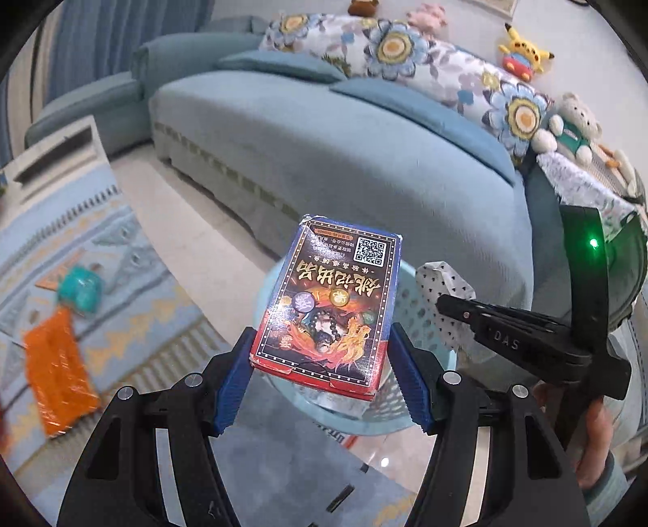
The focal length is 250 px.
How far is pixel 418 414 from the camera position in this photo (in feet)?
0.221

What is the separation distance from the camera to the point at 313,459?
0.425 ft

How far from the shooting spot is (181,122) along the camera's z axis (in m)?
0.693

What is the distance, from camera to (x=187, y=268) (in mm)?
651

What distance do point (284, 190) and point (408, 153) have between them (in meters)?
0.300

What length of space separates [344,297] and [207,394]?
2.85 inches

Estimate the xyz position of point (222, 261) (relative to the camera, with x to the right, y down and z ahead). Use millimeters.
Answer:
(-302, -17, 698)

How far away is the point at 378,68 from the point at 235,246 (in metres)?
0.880

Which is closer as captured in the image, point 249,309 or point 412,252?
point 412,252

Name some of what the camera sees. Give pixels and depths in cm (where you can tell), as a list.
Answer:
- patterned rug [134, 320]: 15.7 cm
- blue sofa [344, 154]: 44.2 cm
- blue-and-red card box [330, 307]: 11.2 cm
- orange wrapper [56, 372]

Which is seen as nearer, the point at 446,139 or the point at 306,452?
the point at 306,452

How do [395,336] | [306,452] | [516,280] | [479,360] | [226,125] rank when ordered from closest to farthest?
[395,336] < [306,452] < [516,280] < [479,360] < [226,125]

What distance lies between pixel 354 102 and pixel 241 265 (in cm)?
59.9

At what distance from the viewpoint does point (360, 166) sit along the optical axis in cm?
43.5

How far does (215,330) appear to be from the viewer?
0.175 meters

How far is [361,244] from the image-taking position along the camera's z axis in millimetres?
128

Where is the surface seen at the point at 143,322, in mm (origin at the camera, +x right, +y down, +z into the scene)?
(-145, 45, 158)

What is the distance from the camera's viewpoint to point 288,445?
0.133 m
